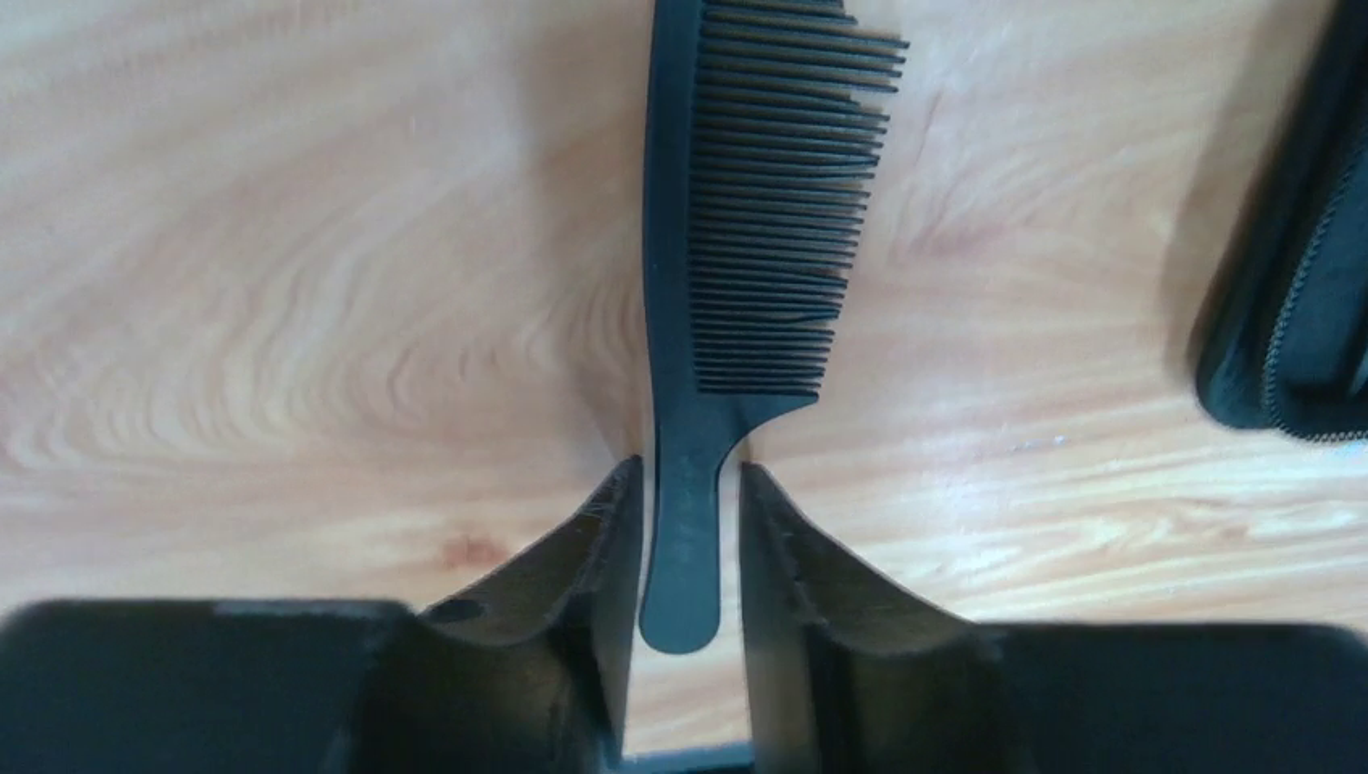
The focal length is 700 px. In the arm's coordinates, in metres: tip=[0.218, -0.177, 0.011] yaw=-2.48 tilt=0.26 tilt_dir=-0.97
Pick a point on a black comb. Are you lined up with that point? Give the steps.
Black comb: pixel (762, 133)
Spot straight below the gripper: (689, 475)
Offset right in the image ≈ 0.010 m
Offset up in the image ≈ 0.072 m
Image right, in the arm's axes = (cos(yaw), sin(yaw)) = (cos(-2.48), sin(-2.48)) = (-0.789, -0.614)
Image up, in the arm's axes = (-sin(yaw), cos(yaw)) = (0.614, -0.789)
Move = offset right × image right + offset up × image up = 0.010 × (-0.789, -0.614) + 0.072 × (0.614, -0.789) = (0.036, -0.063) m
Target = tip + move = (0.218, -0.177) + (0.036, -0.063) = (0.254, -0.240) m
Length of the move = √(0.036² + (-0.063)²) = 0.073 m
Lined up (within 0.02 m)? 0.073 ≥ 0.02, so no
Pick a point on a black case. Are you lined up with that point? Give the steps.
Black case: pixel (1280, 370)
Spot straight below the gripper: (689, 475)
Offset right in the image ≈ 0.106 m
Offset up in the image ≈ 0.034 m
Image right, in the arm's axes = (cos(yaw), sin(yaw)) = (cos(-2.48), sin(-2.48)) = (-0.789, -0.614)
Image up, in the arm's axes = (-sin(yaw), cos(yaw)) = (0.614, -0.789)
Move = offset right × image right + offset up × image up = 0.106 × (-0.789, -0.614) + 0.034 × (0.614, -0.789) = (-0.063, -0.092) m
Target = tip + move = (0.218, -0.177) + (-0.063, -0.092) = (0.155, -0.269) m
Length of the move = √((-0.063)² + (-0.092)²) = 0.112 m
Lined up (within 0.02 m)? 0.112 ≥ 0.02, so no
